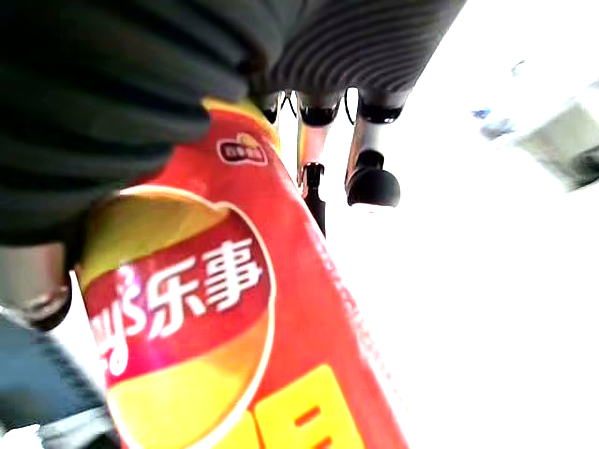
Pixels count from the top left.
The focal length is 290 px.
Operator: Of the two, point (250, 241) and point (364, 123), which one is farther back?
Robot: That's point (364, 123).
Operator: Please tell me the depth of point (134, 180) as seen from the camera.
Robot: Looks like 6.2 centimetres.
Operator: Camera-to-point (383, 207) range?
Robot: Approximately 12.6 centimetres.
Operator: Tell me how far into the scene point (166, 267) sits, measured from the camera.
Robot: 6.4 centimetres from the camera.
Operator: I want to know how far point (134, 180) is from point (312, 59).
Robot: 5.0 centimetres
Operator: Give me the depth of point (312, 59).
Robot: The camera is 7.2 centimetres from point (312, 59).
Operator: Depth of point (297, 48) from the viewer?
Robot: Approximately 6.8 centimetres.
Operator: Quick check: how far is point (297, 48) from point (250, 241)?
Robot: Roughly 4.6 centimetres.
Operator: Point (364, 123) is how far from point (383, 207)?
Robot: That's roughly 3.5 centimetres.
